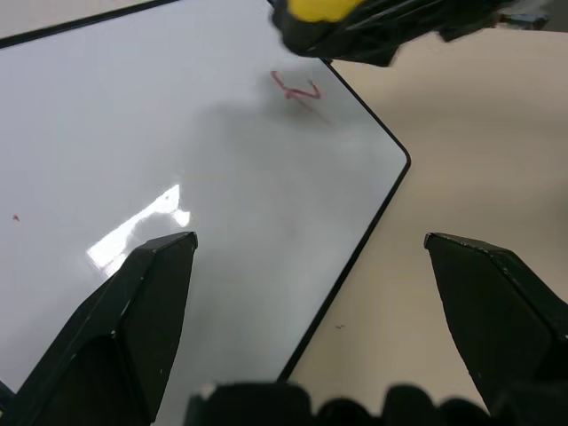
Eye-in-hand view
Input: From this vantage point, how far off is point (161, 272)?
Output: 7.6 centimeters
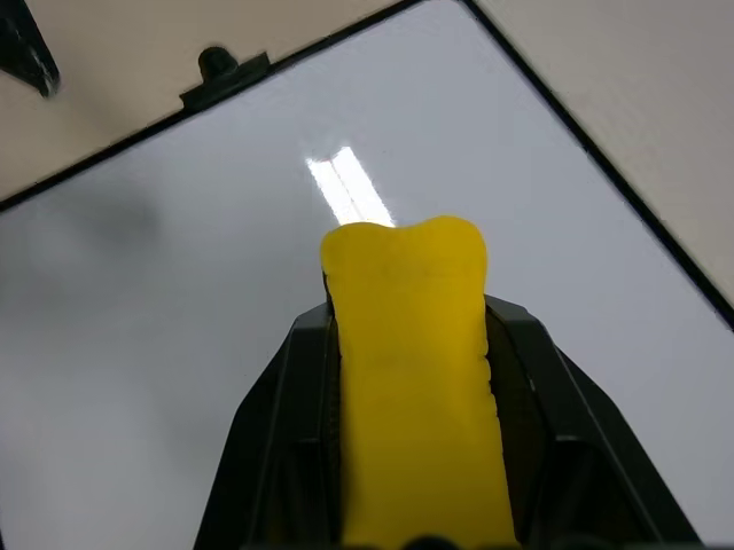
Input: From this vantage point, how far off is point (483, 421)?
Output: 7.6 centimeters
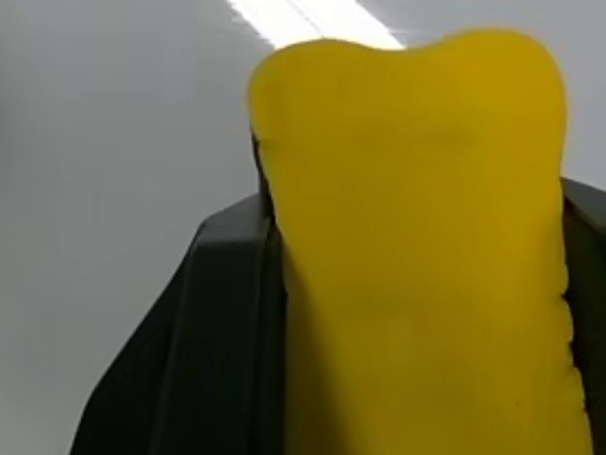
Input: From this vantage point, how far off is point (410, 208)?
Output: 8.4 centimeters
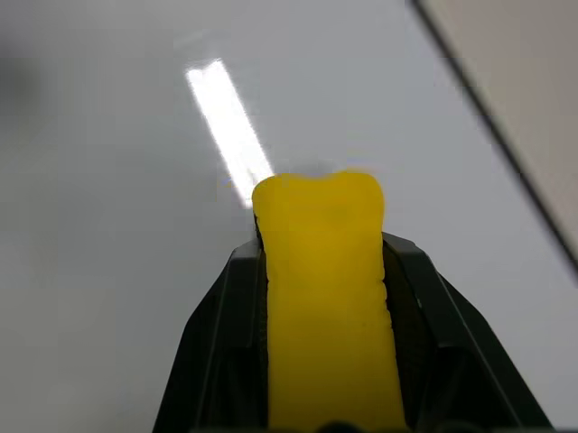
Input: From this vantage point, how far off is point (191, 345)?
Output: 6.3 centimeters
